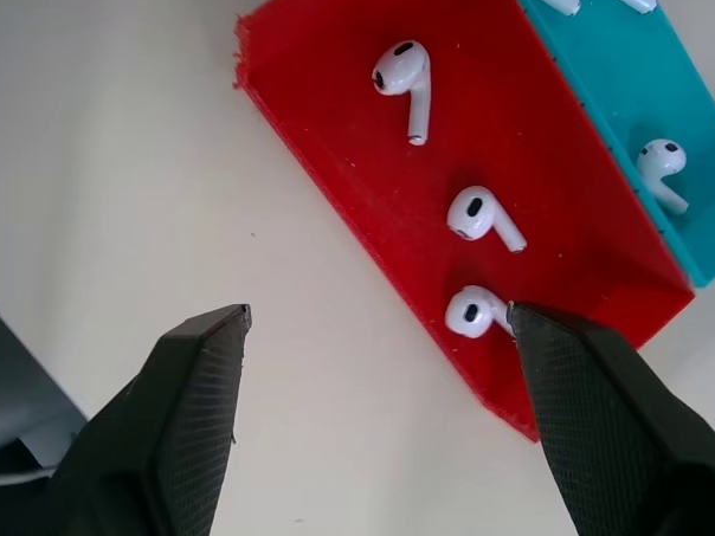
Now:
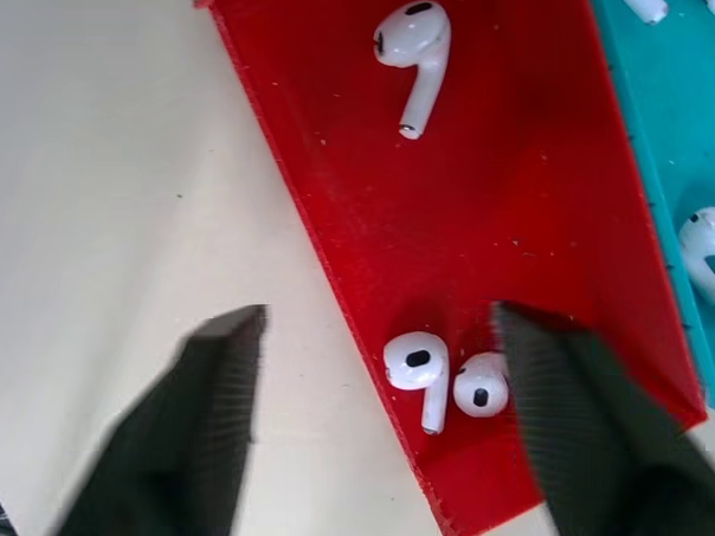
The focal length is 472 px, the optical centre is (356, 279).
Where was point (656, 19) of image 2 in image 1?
[574, 11]
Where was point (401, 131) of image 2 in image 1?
[411, 141]
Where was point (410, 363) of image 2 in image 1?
[468, 319]
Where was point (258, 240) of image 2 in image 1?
[320, 253]
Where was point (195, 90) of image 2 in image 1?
[246, 150]
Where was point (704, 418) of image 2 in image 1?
[692, 295]
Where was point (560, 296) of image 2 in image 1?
[561, 237]
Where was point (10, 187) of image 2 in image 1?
[117, 262]
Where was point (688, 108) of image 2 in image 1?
[616, 70]
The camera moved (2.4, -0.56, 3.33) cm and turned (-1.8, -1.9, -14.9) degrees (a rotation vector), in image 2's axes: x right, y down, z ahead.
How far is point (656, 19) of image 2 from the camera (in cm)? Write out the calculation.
Same point in image 1: (574, 11)
Lens distortion: small
Without the rotation = (574, 11) rotated by (1.8, 1.9, 14.9) degrees = (663, 56)
Disparity in y = 56 - 19 = 37 px
Pixels from centre = 56 - 279 = -223 px
Depth = (focal length · move down - pixels from centre · move ahead) / disparity = (472 · (-0.56) - (-223) · 3.33) / 37 = (-264.32 - (-742.59)) / 37 = 478.27 / 37 = 12.9 cm
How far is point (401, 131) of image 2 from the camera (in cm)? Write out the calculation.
Same point in image 1: (411, 141)
Lens distortion: small
Without the rotation = (411, 141) rotated by (1.8, 1.9, 14.9) degrees = (463, 145)
Disparity in x = 463 - 401 = 62 px
Pixels from centre = 463 - 356 = 107 px
Depth = (focal length · move right - pixels from centre · move ahead) / disparity = (472 · 2.4 - 107 · 3.33) / 62 = (1132.8 - 356.31) / 62 = 776.49 / 62 = 12.5 cm
